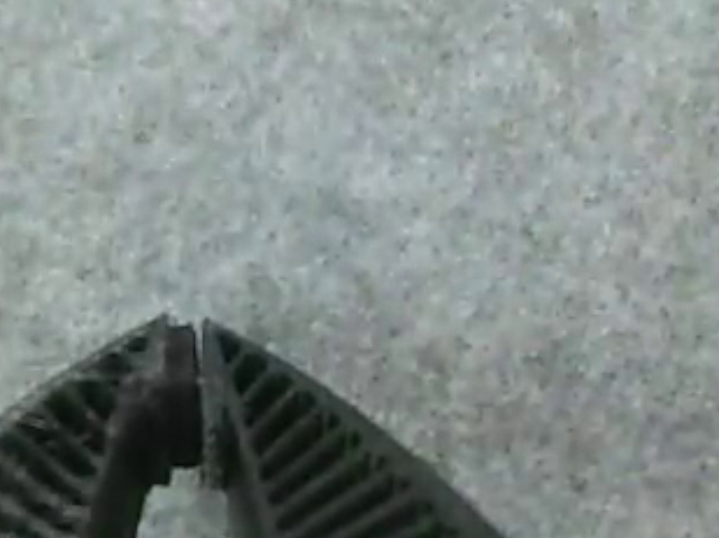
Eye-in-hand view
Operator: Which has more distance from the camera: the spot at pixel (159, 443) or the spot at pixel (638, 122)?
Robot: the spot at pixel (638, 122)
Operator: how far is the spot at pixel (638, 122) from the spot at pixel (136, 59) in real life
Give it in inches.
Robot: 3 in
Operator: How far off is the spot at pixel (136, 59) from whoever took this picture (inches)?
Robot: 5 in
